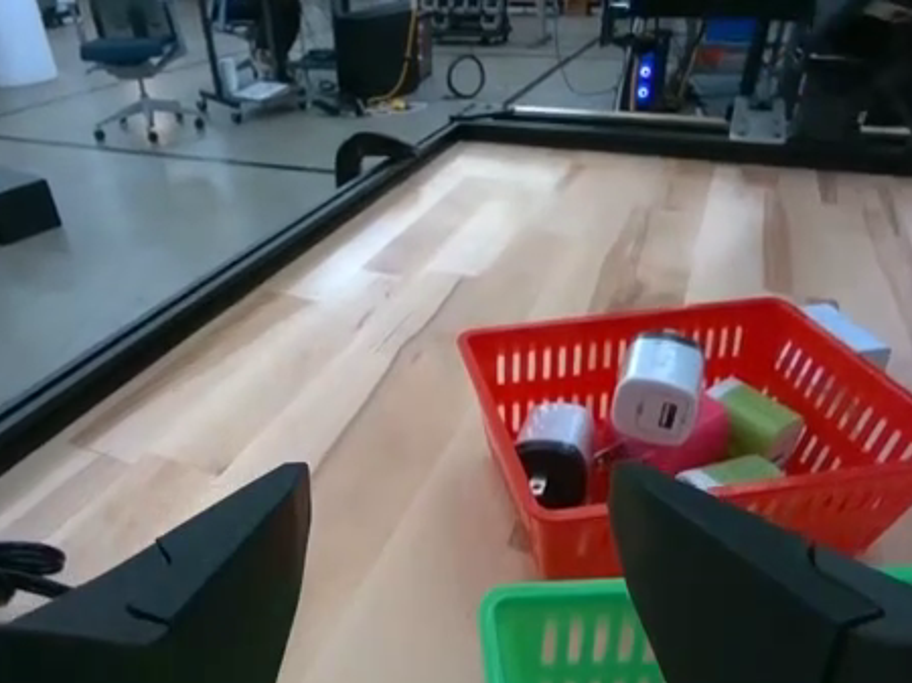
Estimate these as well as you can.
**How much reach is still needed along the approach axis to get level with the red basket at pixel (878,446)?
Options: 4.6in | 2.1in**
4.6in

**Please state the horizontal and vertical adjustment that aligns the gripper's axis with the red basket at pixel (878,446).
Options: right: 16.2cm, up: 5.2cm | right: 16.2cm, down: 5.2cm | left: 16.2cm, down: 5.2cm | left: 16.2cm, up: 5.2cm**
right: 16.2cm, down: 5.2cm

